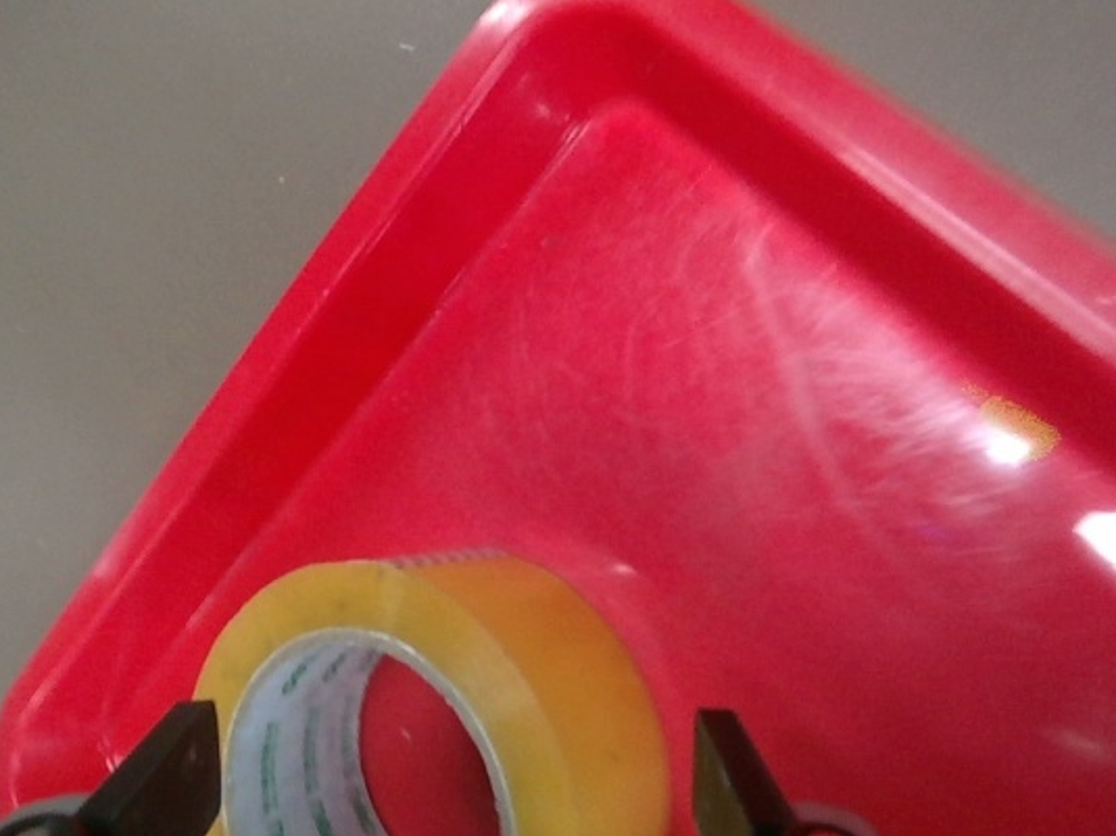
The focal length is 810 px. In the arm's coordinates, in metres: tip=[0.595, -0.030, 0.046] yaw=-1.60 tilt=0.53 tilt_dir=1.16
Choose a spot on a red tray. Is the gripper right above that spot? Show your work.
Red tray: at (666, 320)
Where the gripper would land: (471, 722)
Error right in the picture: about 0.029 m
Error up in the picture: about 0.090 m
Picture right, in the arm's axes = (cos(yaw), sin(yaw)) = (cos(-1.60), sin(-1.60)) = (-0.029, -1.000)
Picture up, in the arm's axes = (-sin(yaw), cos(yaw)) = (1.000, -0.029)
Move = error right * picture right + error up * picture up = 0.029 * (-0.029, -1.000) + 0.090 * (1.000, -0.029) = (0.089, -0.032) m
Target = tip + move = (0.595, -0.030) + (0.089, -0.032) = (0.684, -0.062) m
Distance to move = sqrt(0.089^2 + (-0.032)^2) = 0.095 m
Lined up (within 0.02 m)? 0.095 >= 0.02, so no
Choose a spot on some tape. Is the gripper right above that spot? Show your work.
Tape: at (549, 699)
Where the gripper would land: (471, 722)
Error right in the picture: about 0.013 m
Error up in the picture: about 0.004 m
Picture right, in the arm's axes = (cos(yaw), sin(yaw)) = (cos(-1.60), sin(-1.60)) = (-0.029, -1.000)
Picture up, in the arm's axes = (-sin(yaw), cos(yaw)) = (1.000, -0.029)
Move = error right * picture right + error up * picture up = 0.013 * (-0.029, -1.000) + 0.004 * (1.000, -0.029) = (0.004, -0.013) m
Target = tip + move = (0.595, -0.030) + (0.004, -0.013) = (0.599, -0.043) m
Distance to move = sqrt(0.004^2 + (-0.013)^2) = 0.014 m
Lined up (within 0.02 m)? 0.014 < 0.02, so yes
